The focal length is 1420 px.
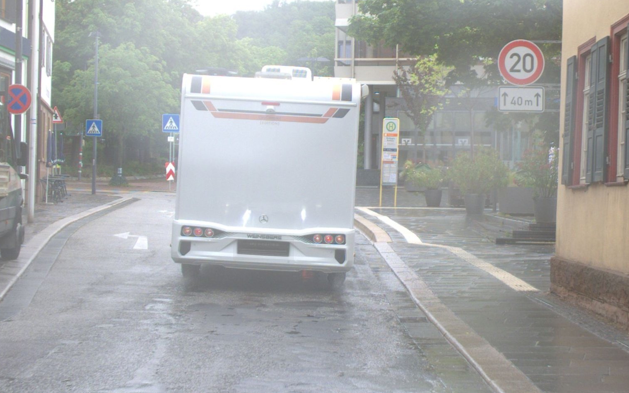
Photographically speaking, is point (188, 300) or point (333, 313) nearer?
point (333, 313)

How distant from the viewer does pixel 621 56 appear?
1787 centimetres

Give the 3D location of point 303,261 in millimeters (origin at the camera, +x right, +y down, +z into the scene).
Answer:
(-134, 774, 17041)

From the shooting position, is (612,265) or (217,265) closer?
(612,265)

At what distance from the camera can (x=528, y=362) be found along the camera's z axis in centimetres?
1129

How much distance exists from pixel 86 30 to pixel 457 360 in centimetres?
6470

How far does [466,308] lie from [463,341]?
3038mm

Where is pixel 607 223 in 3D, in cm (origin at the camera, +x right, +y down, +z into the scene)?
(312, 28, 1513)

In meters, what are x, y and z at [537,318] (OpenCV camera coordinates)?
(2.26, 1.23, 14.39)

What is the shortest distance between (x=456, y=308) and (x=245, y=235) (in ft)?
9.01

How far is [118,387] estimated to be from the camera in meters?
9.71

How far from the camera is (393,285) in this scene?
1933cm

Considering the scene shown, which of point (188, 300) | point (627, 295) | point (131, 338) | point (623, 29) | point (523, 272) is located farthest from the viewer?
point (523, 272)

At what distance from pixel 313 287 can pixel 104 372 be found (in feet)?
23.6

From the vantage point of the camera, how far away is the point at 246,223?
56.1 ft

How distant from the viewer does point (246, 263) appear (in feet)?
55.9

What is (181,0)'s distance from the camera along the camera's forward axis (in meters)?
77.1

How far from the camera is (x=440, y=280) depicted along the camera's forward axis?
19768mm

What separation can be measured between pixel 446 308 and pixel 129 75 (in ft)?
155

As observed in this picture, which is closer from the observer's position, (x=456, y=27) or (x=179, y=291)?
(x=179, y=291)

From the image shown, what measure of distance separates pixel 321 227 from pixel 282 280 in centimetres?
227

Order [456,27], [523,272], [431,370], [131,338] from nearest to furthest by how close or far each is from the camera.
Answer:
[431,370]
[131,338]
[523,272]
[456,27]

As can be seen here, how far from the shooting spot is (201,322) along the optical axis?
13764mm
